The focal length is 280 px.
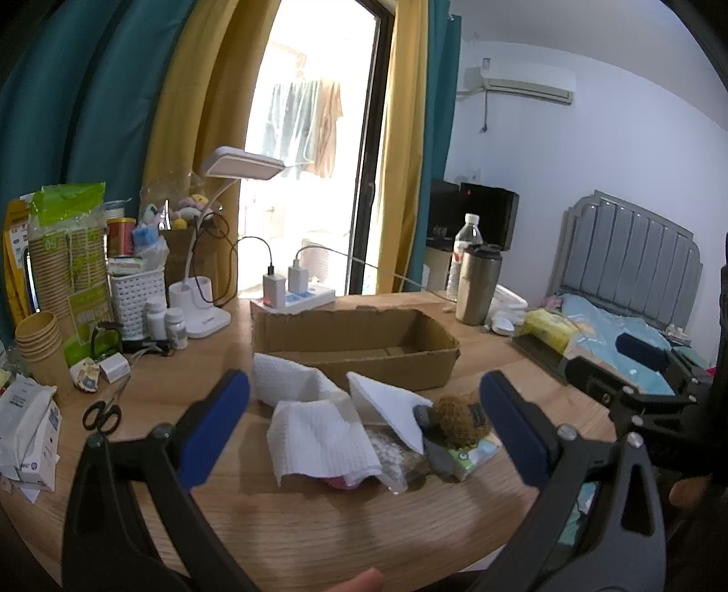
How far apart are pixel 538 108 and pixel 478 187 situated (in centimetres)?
97.2

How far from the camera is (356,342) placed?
434mm

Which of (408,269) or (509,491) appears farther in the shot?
(408,269)

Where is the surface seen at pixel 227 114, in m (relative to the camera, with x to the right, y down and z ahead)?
(-0.314, -0.418, 0.496)

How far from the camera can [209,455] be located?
7.2 centimetres

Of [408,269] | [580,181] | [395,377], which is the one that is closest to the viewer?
[395,377]

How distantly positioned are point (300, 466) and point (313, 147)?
5.883 feet

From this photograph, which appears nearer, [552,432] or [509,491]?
[552,432]

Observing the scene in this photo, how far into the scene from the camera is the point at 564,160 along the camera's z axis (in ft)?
5.177

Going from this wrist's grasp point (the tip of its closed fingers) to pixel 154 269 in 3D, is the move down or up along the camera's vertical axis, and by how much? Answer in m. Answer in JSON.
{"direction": "up", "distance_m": 0.075}

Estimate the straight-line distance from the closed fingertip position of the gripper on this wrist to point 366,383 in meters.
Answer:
0.103

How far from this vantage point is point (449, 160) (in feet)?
6.709

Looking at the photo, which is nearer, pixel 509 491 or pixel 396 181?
pixel 509 491

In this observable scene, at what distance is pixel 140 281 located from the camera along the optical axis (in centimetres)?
33.5

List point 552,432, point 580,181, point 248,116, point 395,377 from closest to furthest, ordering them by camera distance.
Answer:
1. point 552,432
2. point 395,377
3. point 248,116
4. point 580,181

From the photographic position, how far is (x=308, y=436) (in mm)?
200

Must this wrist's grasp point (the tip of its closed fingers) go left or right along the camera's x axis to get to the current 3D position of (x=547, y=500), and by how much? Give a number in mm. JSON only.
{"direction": "right", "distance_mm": 45}

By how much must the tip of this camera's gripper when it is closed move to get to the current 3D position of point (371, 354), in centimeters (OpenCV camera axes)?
(1.6, 6.0, 30.1)

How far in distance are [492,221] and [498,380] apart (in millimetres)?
2009

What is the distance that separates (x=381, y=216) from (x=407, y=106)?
1.665ft

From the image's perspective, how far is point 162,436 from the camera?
62 mm

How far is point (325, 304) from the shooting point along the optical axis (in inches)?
23.92

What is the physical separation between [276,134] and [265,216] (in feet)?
2.021

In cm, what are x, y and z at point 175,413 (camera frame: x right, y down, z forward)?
(-21.8, 13.9, 25.1)

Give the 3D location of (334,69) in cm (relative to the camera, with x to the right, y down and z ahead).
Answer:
(-19.1, -155.5, 146.7)

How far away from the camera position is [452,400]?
9.77 inches

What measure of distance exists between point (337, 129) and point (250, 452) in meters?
1.893
